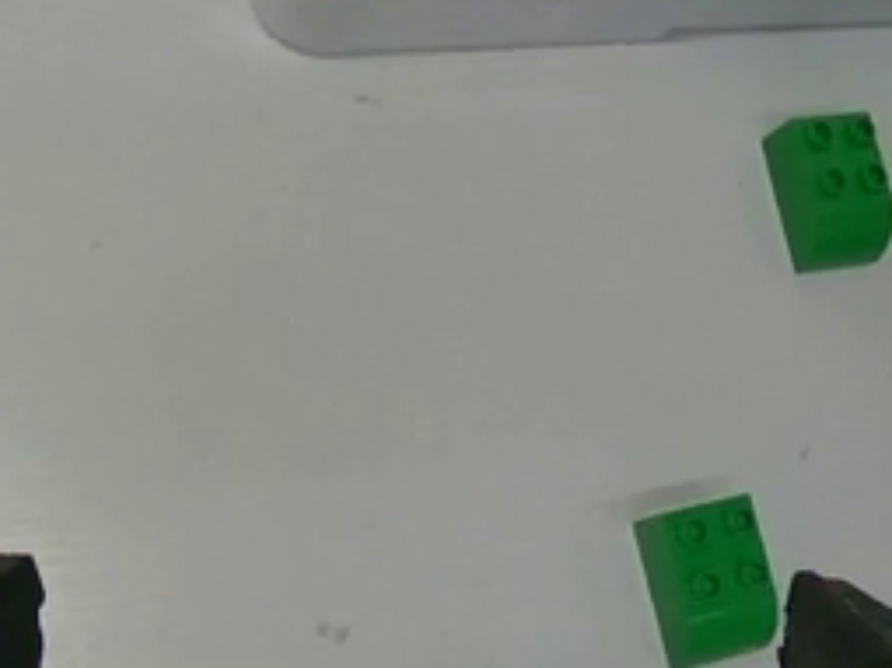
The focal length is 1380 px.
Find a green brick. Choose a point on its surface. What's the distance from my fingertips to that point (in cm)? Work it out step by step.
Where the fingertips would meet: pixel (402, 596), depth ≈ 14.9 cm
Green brick: pixel (704, 554), depth ≈ 40.6 cm
Forward = object depth - fingertip depth = 40.6 - 14.9 = 25.7 cm
Right of the fingertips ≈ 7.9 cm
Down from the fingertips ≈ 1.6 cm
Distance = √(forward² + right² + down²) = √(25.7² + 7.9² + 1.6²) = 26.9 cm
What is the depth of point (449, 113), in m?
0.426
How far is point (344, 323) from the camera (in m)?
0.402
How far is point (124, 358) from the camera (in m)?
0.380
